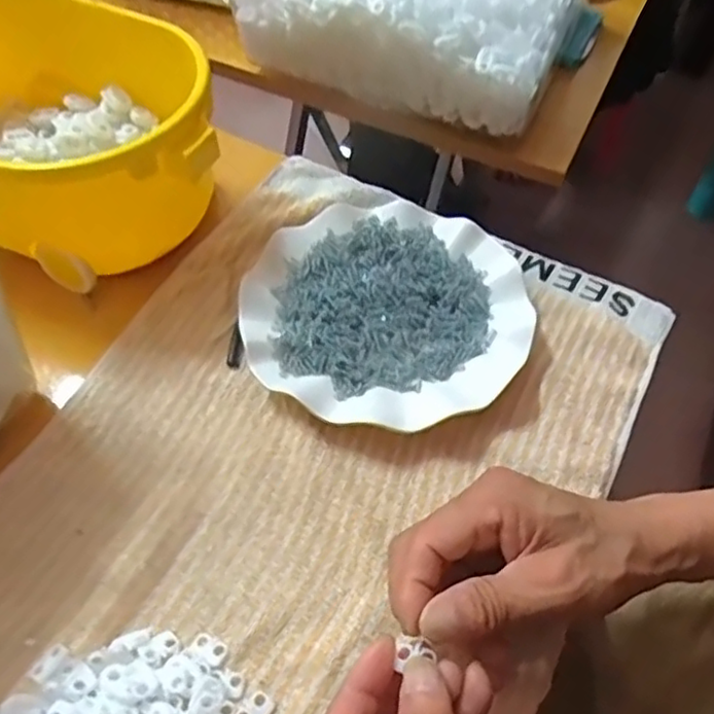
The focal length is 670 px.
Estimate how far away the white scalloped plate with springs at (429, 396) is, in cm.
44.1
